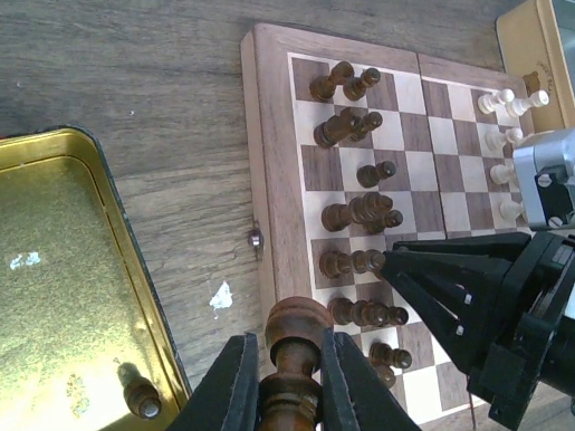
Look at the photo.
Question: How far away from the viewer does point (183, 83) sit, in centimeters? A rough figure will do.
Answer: 28 centimeters or so.

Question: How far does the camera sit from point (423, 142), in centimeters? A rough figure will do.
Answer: The depth is 34 centimeters.

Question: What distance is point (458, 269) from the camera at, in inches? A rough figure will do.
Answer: It's about 9 inches away.

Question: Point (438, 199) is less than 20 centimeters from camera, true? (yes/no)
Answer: No.

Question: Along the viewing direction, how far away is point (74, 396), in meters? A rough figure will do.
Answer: Depth: 0.22 meters.

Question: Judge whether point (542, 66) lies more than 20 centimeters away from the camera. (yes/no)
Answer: Yes.

